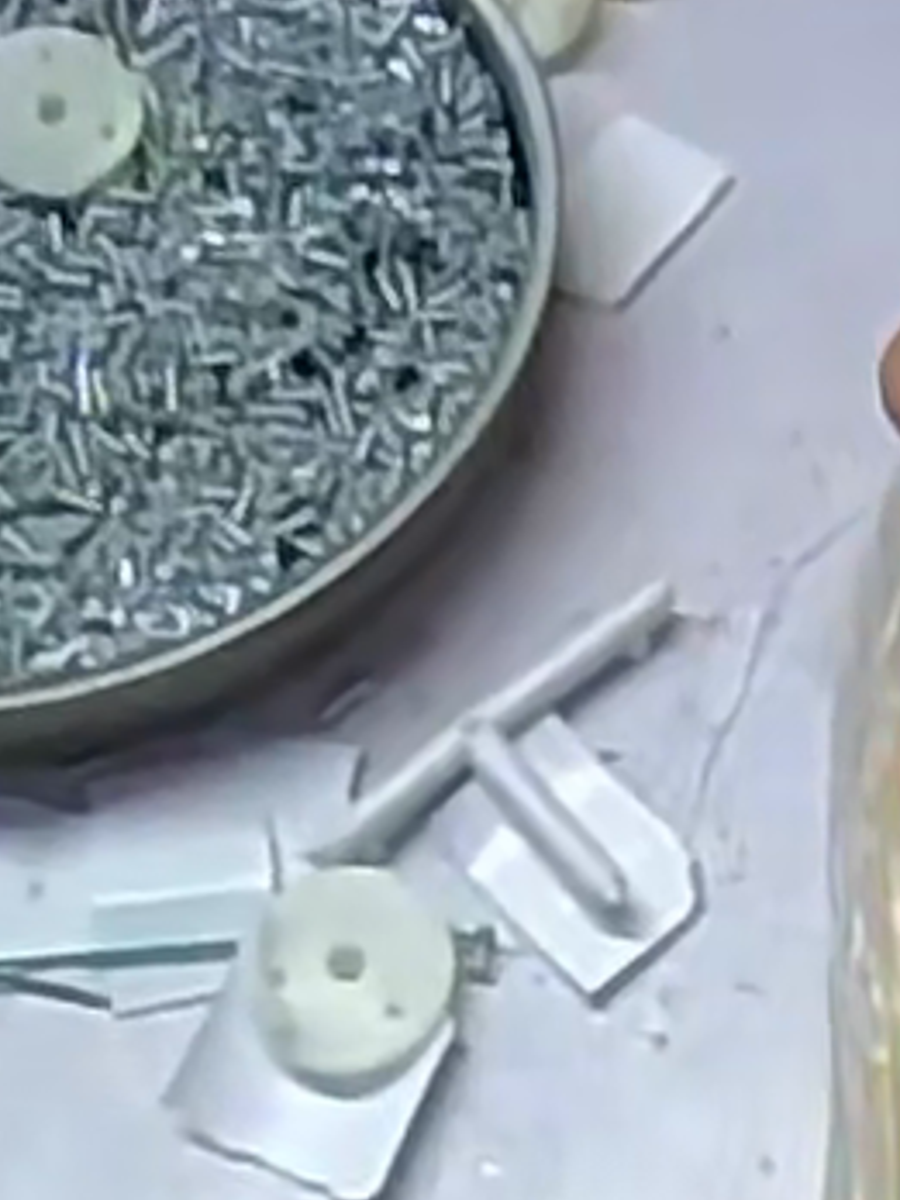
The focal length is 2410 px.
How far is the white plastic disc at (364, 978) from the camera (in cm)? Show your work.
Endpoints: (352, 865), (352, 1092)
Physical size ≈ 2.5 cm
Size in pixels = 1092 - 865 = 227 px
Distance = focal length × physical size / size in pixels = 2410 × 2.5 / 227 = 26.5 cm
